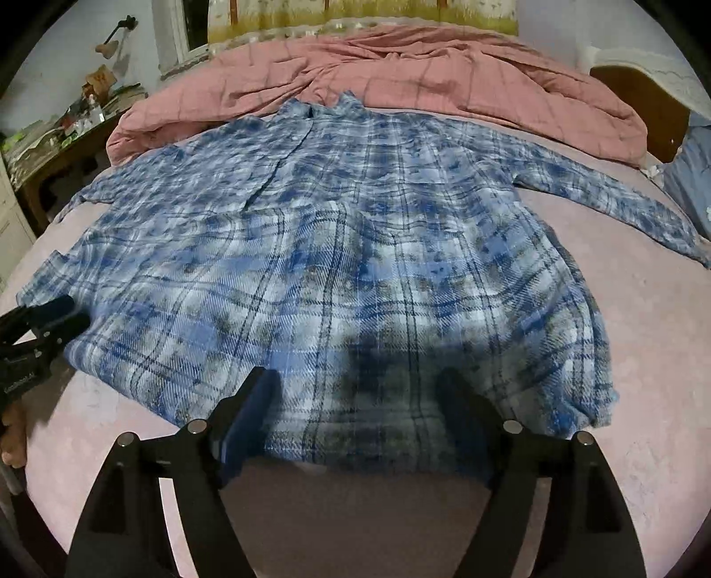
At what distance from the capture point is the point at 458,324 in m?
0.13

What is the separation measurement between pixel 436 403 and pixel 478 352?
3.3 cm

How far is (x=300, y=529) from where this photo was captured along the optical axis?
80 millimetres

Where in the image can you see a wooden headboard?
[631,89]

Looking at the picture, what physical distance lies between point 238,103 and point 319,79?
0.21m

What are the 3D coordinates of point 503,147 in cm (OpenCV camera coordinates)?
(22.2, -22.6, 31.6)

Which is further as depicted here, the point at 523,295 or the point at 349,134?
the point at 349,134

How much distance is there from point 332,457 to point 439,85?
638 mm

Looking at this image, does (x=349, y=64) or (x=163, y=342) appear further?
(x=349, y=64)

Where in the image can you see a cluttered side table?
(58, 134)

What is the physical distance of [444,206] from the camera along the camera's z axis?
20.2 cm

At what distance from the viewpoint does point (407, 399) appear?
0.11m

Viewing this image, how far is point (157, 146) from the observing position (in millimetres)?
560

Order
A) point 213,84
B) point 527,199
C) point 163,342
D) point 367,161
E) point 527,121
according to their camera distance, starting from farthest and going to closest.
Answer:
1. point 213,84
2. point 527,121
3. point 367,161
4. point 527,199
5. point 163,342

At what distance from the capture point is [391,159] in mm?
291

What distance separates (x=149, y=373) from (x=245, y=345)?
0.06 metres

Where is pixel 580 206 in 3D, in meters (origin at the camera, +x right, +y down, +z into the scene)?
(0.259, -0.107, 0.220)

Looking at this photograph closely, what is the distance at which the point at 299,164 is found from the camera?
0.28 meters

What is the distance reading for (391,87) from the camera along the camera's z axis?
45.5 cm
